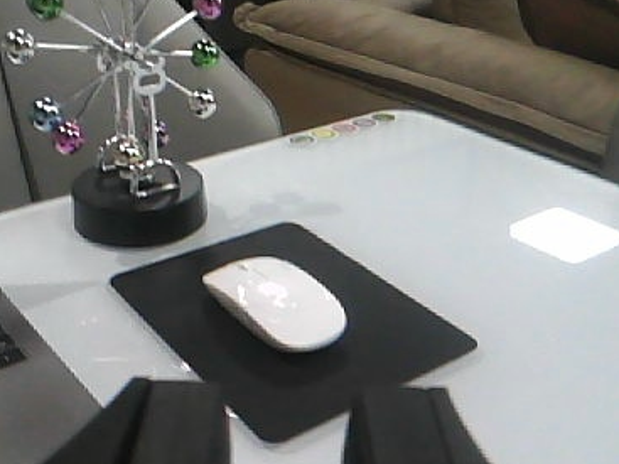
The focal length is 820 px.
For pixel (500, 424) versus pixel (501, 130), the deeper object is pixel (501, 130).
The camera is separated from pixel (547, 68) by 1.281 m.
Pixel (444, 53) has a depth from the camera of 1.372 m.
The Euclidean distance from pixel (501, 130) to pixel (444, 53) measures 0.173 m.
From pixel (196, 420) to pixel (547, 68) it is 1.265 m.
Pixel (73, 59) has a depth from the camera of 0.851 m.
